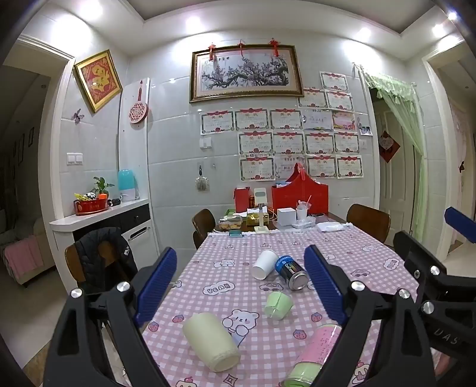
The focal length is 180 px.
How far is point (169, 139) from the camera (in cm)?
144.1
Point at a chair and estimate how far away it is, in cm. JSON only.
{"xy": [108, 251], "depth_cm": 80.8}
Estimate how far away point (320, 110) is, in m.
1.307
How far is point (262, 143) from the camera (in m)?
1.392
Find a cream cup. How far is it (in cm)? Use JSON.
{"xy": [210, 341], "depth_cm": 23.2}
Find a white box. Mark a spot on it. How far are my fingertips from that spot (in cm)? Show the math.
Where the fingertips would meet: pixel (239, 247), depth ≈ 13.1 cm
White box: pixel (286, 216), depth ≈ 104.0 cm
Ahead = object depth - fingertip depth = 104.0 - 13.1 = 90.9 cm
Right of the fingertips ≈ 27.5 cm
Down from the fingertips ≈ 6.4 cm
Straight-line distance = √(ahead² + right² + down²) = √(90.9² + 27.5² + 6.4²) = 95.2 cm
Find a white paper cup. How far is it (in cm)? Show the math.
Location: (264, 263)
Edges: (256, 259), (273, 270)
Size in pixels = √((273 - 256)² + (270 - 259)²) = 20 px
Real size ≈ 6.2 cm
Distance from the camera = focal length · real size / size in pixels = 180 · 6.2 / 20 = 55.8 cm
